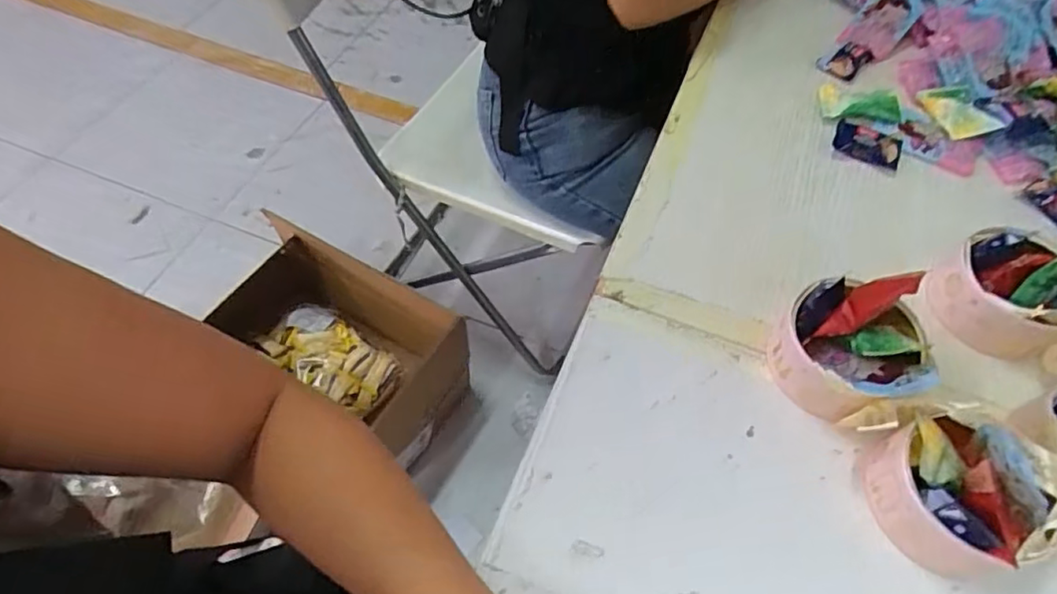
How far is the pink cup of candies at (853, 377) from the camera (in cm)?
37.5
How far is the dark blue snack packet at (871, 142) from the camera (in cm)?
51.8
